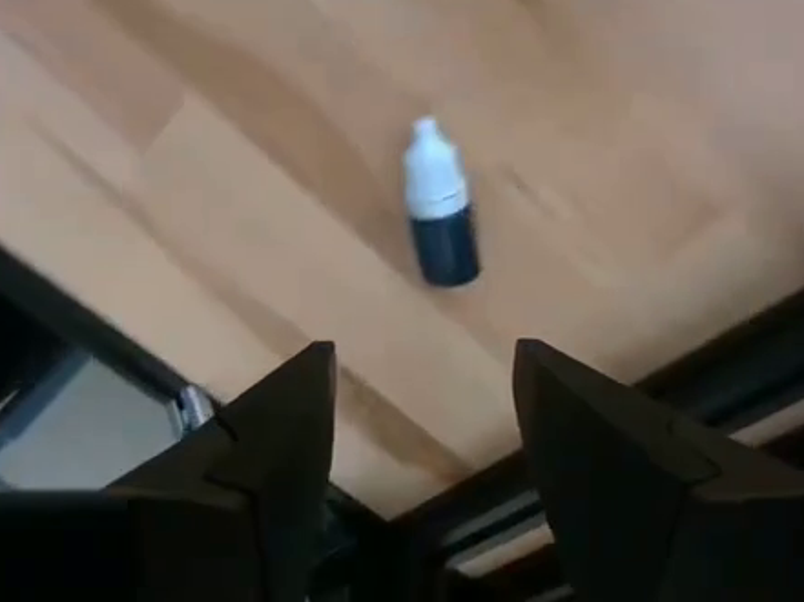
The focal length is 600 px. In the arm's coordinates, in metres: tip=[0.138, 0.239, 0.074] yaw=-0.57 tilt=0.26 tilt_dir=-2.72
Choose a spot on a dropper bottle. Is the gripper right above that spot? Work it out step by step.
Dropper bottle: at (438, 210)
Spot straight below the gripper: (456, 201)
Error right in the picture ≈ -0.005 m
Error up in the picture ≈ -0.003 m
Picture right, in the arm's axes = (cos(yaw), sin(yaw)) = (cos(-0.57), sin(-0.57)) = (0.842, -0.540)
Picture up, in the arm's axes = (-sin(yaw), cos(yaw)) = (0.540, 0.842)
Move = error right × picture right + error up × picture up = -0.005 × (0.842, -0.540) + (-0.003) × (0.540, 0.842) = (-0.006, 0.000) m
Goal = tip + move = (0.138, 0.239) + (-0.006, 0.000) = (0.132, 0.239) m
Distance to move = √((-0.006)² + 0.000²) = 0.006 m
Lined up (within 0.02 m)? 0.006 < 0.02, so yes
